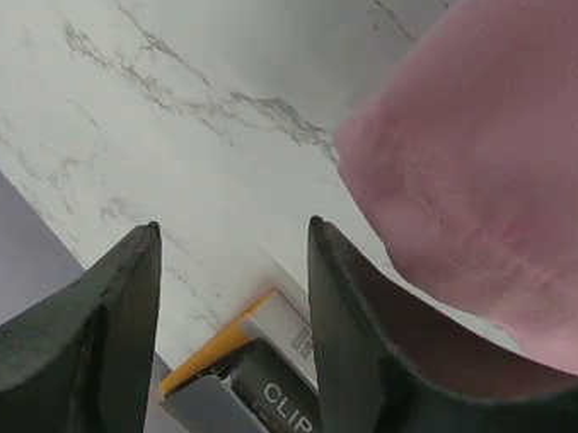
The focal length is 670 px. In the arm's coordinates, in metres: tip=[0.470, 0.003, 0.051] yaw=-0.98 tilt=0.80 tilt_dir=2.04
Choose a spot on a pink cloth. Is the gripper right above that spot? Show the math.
Pink cloth: pixel (561, 167)
Where the gripper would land: (328, 157)
Offset right in the picture ≈ 0.051 m
Offset up in the picture ≈ 0.040 m
Picture right, in the arm's axes = (cos(yaw), sin(yaw)) = (cos(-0.98), sin(-0.98)) = (0.557, -0.830)
Picture up, in the arm's axes = (-sin(yaw), cos(yaw)) = (0.830, 0.557)
Move = offset right · picture right + offset up · picture up = 0.051 · (0.557, -0.830) + 0.040 · (0.830, 0.557) = (0.062, -0.020) m
Target = tip + move = (0.470, 0.003) + (0.062, -0.020) = (0.532, -0.017) m
Distance to move = √(0.062² + (-0.020)²) = 0.065 m
Lined up (within 0.02 m)? 0.065 ≥ 0.02, so no
